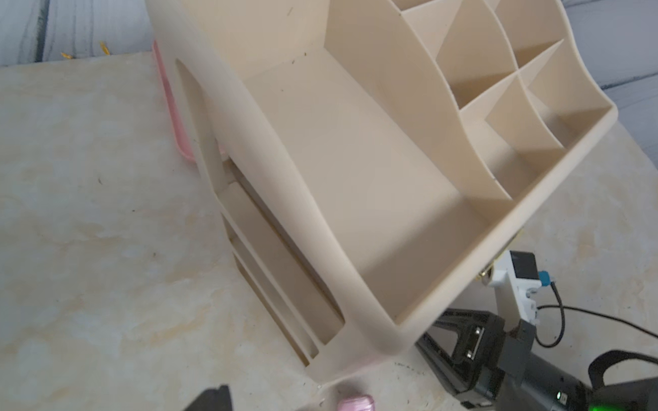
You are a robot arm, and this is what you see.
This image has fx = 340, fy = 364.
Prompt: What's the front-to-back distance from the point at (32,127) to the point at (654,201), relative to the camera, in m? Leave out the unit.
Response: 0.102

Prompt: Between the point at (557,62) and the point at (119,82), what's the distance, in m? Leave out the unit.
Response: 0.478

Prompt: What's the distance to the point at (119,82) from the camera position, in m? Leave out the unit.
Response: 0.449

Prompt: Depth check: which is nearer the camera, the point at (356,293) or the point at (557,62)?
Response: point at (356,293)

